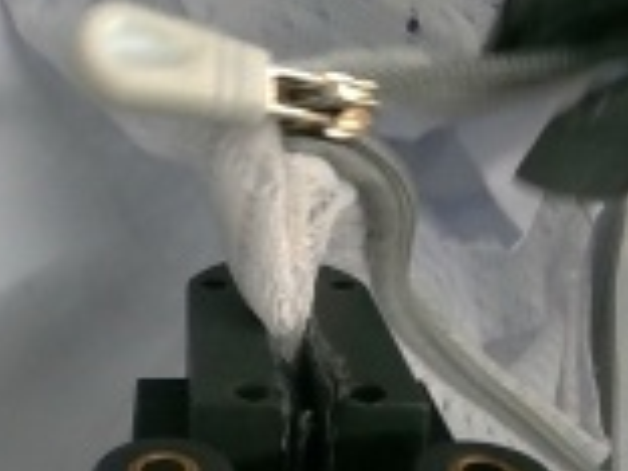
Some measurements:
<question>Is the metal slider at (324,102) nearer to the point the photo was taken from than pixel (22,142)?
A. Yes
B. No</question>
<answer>A</answer>
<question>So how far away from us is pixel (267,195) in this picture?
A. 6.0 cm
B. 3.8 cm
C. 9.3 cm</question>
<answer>C</answer>
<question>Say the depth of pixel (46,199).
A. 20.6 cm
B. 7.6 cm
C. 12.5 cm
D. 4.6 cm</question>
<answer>C</answer>
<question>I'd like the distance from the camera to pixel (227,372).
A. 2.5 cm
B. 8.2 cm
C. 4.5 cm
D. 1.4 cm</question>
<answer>B</answer>
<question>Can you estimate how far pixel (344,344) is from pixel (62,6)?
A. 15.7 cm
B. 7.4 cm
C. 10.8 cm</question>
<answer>B</answer>
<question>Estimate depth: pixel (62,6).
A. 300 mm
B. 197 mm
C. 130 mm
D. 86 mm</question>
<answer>C</answer>
